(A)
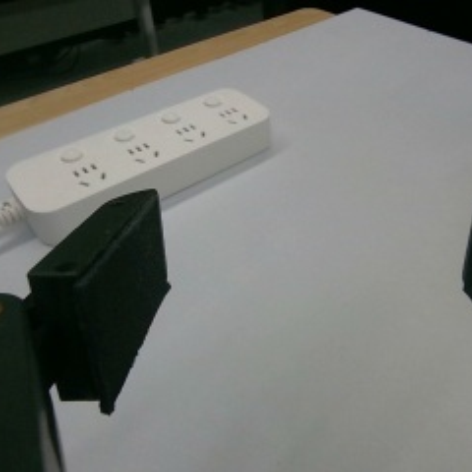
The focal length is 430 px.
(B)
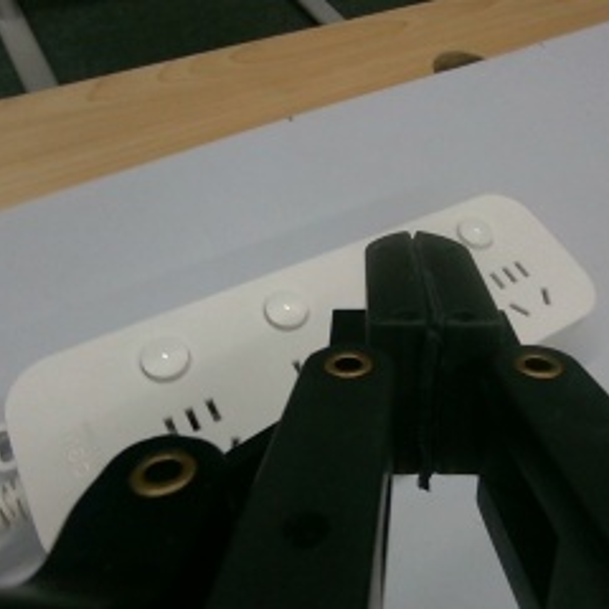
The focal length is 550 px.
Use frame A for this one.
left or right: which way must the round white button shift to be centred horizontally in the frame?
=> right
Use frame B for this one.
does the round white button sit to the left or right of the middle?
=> left
